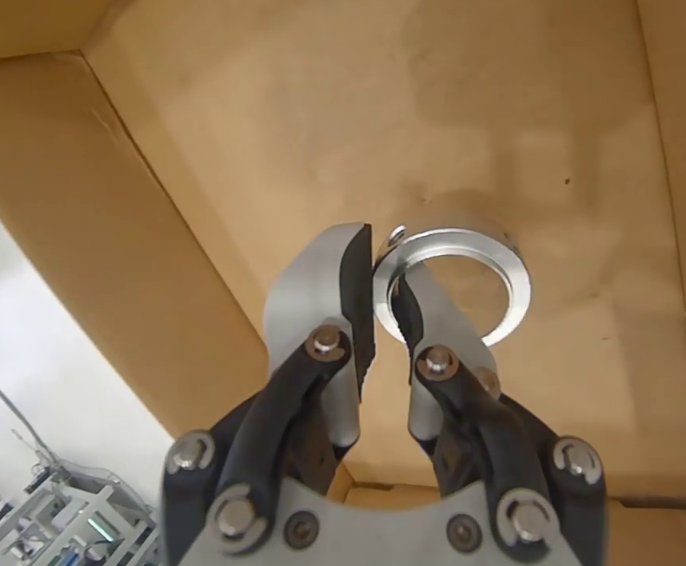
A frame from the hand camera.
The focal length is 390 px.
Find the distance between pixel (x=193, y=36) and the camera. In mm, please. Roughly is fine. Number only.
144
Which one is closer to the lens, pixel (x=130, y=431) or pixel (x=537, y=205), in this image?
pixel (x=537, y=205)
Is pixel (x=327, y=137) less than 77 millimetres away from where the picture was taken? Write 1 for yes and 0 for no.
0
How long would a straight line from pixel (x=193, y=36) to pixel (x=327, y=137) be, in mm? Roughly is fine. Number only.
65
